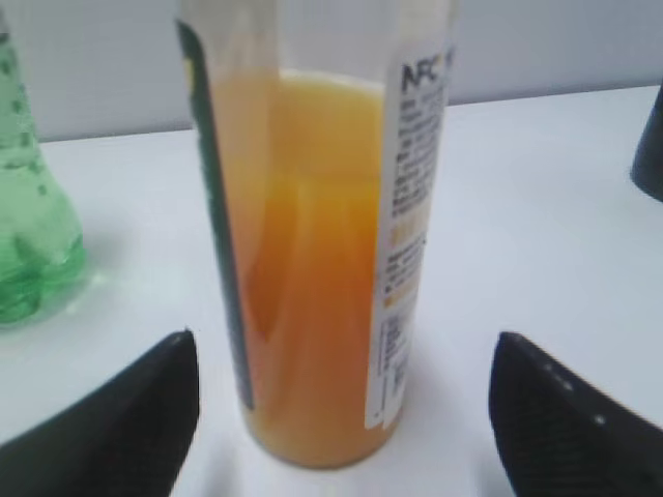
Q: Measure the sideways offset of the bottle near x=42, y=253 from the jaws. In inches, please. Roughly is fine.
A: 4 in left, roughly.
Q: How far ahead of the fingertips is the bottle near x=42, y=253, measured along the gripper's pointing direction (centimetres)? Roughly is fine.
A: Roughly 6 cm ahead of the tips.
